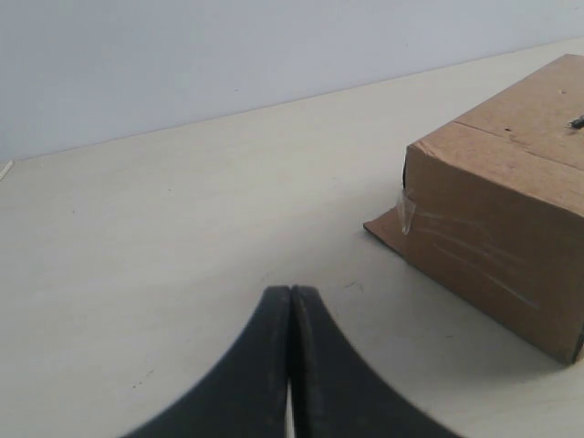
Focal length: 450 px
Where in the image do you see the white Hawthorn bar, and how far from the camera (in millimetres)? No white Hawthorn bar visible.
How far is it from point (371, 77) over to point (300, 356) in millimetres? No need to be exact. 630 mm.
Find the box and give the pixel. (493, 228)
